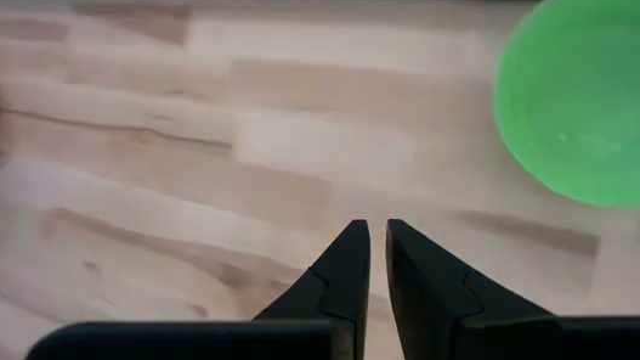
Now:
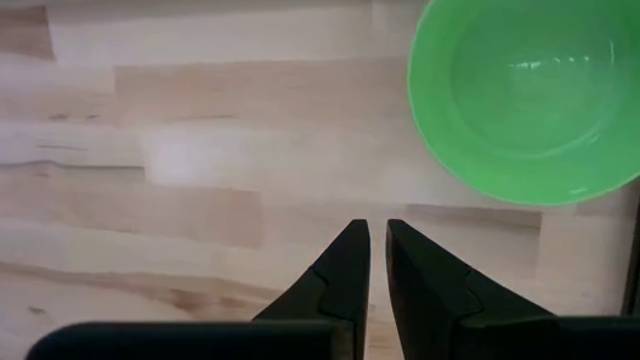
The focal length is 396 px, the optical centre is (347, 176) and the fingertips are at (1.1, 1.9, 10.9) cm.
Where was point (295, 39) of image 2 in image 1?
[392, 53]
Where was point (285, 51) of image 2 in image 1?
[382, 62]
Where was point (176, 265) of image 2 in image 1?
[233, 240]
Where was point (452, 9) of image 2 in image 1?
[537, 38]
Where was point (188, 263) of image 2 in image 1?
[245, 239]
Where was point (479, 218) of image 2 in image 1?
[534, 232]
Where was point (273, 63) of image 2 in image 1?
[370, 70]
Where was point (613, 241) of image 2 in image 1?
out of view
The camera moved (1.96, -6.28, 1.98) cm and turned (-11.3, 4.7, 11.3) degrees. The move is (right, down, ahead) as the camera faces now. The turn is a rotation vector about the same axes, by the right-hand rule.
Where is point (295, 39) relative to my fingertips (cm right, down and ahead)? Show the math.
Match in image 1: (392, 53)
Lens distortion: small
Without the rotation = (392, 53) rotated by (11.3, -4.7, -11.3) degrees = (327, -42)
Shift in y = -42 - 39 = -81 px
Pixels from centre = -42 - 176 = -218 px
Depth = (focal length * move down - pixels from centre * move ahead) / shift = (396 * (-6.28) - (-218) * 1.98) / (-81) = (-2486.88 - (-431.64)) / (-81) = -2055.24 / (-81) = 25.4 cm
Right of the camera = (x - centre x) * depth / focal length = (295 - 347) * 25.4 / 396 = -3.3 cm
Down from the camera = (y - centre y) * depth / focal length = (39 - 176) * 25.4 / 396 = -8.8 cm
From the fingertips = (right, down, depth) - fingertips = (-3.3, -8.8, 25.4) - (1.1, 1.9, 10.9) = (-4.4, -10.7, 14.5) cm
If I closed now, would that point be between the fingertips? no
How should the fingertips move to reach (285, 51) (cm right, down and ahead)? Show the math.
Match in image 1: (382, 62)
Lens distortion: small
Without the rotation = (382, 62) rotated by (11.3, -4.7, -11.3) degrees = (318, -30)
Shift in y = -30 - 51 = -81 px
Pixels from centre = -30 - 176 = -206 px
Depth = (focal length * move down - pixels from centre * move ahead) / shift = (396 * (-6.28) - (-206) * 1.98) / (-81) = (-2486.88 - (-407.88)) / (-81) = -2079 / (-81) = 25.7 cm
Right of the camera = (x - centre x) * depth / focal length = (285 - 347) * 25.7 / 396 = -4.0 cm
Down from the camera = (y - centre y) * depth / focal length = (51 - 176) * 25.7 / 396 = -8.1 cm
From the fingertips = (right, down, depth) - fingertips = (-4.0, -8.1, 25.7) - (1.1, 1.9, 10.9) = (-5.1, -10.0, 14.8) cm
If I closed now, would that point be between the fingertips? no
